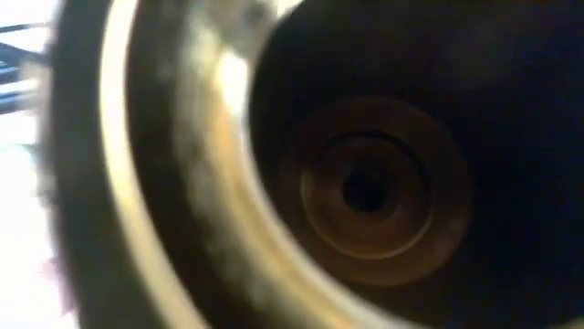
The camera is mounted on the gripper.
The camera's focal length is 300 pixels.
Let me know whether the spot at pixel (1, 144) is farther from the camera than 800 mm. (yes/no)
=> no
